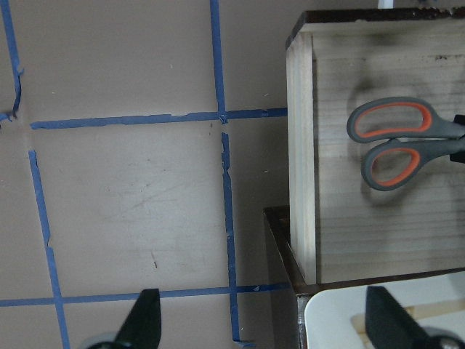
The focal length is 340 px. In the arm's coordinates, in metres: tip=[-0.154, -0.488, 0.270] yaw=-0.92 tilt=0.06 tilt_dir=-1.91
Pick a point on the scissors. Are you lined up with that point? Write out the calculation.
Scissors: pixel (422, 152)
Going straight down, the gripper lands at: (238, 184)
Offset right in the picture ~ 0.158 m
Offset up in the picture ~ 0.052 m
Picture right, in the arm's axes = (cos(yaw), sin(yaw)) = (cos(-0.92), sin(-0.92)) = (0.606, -0.796)
Picture up, in the arm's axes = (-sin(yaw), cos(yaw)) = (0.796, 0.606)
Move = offset right * picture right + offset up * picture up = 0.158 * (0.606, -0.796) + 0.052 * (0.796, 0.606) = (0.137, -0.094) m
Target = tip + move = (-0.154, -0.488) + (0.137, -0.094) = (-0.017, -0.582) m
Distance to move = sqrt(0.137**2 + (-0.094)**2) = 0.166 m
Lined up (within 0.02 m)? 0.166 >= 0.02, so no
